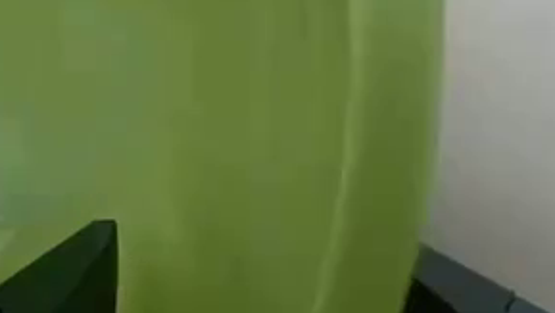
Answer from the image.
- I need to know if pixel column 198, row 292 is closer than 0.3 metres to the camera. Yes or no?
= yes
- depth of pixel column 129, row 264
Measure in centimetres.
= 12.1
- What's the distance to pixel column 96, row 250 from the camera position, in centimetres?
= 8.7
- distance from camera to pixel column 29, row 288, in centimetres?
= 7.2
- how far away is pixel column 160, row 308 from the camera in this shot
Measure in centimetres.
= 11.5
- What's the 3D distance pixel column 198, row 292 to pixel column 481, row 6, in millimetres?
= 79
